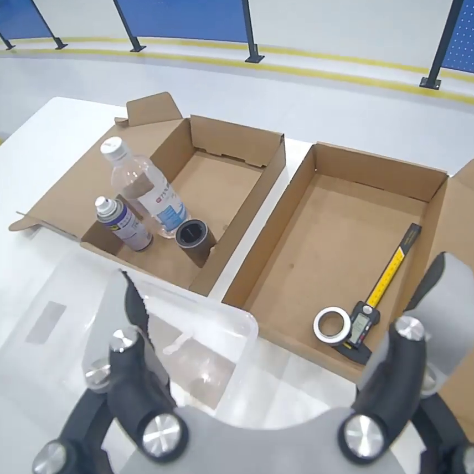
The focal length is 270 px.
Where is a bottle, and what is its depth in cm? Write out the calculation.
Position in the image: (137, 178)
Endpoints: (127, 200), (159, 169)
Size in the image = sqrt((159 - 127)**2 + (200 - 169)**2) = 45 px
Physical size ~ 6.2 cm
Distance from the camera = focal length * physical size / size in the image = 270 * 6.2 / 45 = 37.2 cm
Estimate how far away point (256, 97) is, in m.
2.055
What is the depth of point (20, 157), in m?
0.658
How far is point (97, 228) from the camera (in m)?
0.431
